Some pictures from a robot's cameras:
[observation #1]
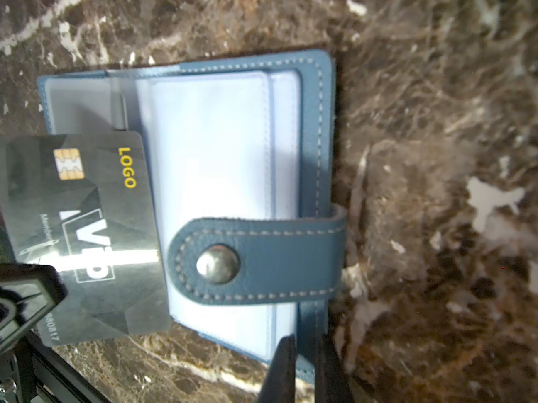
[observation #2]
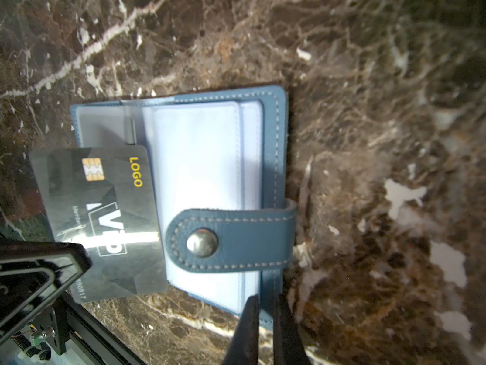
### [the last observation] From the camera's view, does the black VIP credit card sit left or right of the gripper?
left

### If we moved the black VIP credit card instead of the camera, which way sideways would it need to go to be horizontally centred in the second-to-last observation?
right

